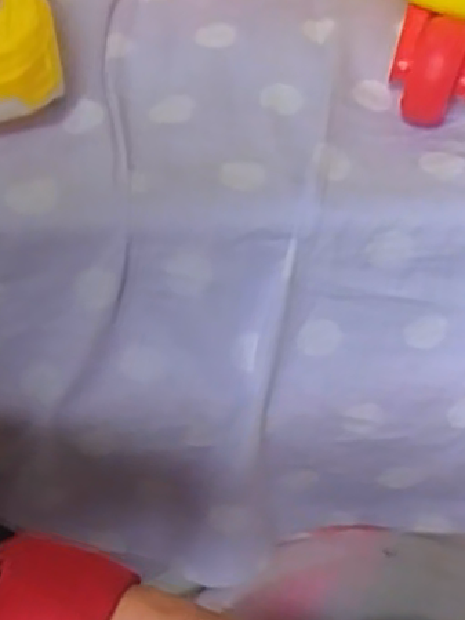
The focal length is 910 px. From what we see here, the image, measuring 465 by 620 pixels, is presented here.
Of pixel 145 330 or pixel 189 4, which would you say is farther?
pixel 189 4

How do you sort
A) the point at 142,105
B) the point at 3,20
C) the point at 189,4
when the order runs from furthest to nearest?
the point at 189,4, the point at 142,105, the point at 3,20

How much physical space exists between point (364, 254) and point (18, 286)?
16.6cm

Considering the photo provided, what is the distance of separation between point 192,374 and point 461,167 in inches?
6.69

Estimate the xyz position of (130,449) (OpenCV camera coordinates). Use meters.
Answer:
(-0.055, 0.075, 0.482)

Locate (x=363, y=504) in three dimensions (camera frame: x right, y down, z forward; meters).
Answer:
(0.079, 0.117, 0.542)

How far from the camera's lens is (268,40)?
50.5cm

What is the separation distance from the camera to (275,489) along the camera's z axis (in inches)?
20.13

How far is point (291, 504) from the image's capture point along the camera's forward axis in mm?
526

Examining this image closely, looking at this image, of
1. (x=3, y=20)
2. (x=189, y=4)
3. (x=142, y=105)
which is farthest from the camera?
(x=189, y=4)

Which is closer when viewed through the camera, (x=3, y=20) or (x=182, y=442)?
(x=3, y=20)

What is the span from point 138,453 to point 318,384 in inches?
4.06

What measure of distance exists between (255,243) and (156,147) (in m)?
0.07

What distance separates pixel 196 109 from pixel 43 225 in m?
0.11

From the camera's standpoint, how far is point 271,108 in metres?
0.47

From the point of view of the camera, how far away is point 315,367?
475 millimetres

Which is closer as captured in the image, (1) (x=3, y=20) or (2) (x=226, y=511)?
(1) (x=3, y=20)

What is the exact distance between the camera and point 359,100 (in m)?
0.48

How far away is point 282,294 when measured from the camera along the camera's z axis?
1.463 ft

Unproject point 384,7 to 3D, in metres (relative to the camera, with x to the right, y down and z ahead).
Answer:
(0.087, -0.173, 0.544)

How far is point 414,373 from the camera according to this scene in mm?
485

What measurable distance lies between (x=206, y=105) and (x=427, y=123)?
0.12 meters

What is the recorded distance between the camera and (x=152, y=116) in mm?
463
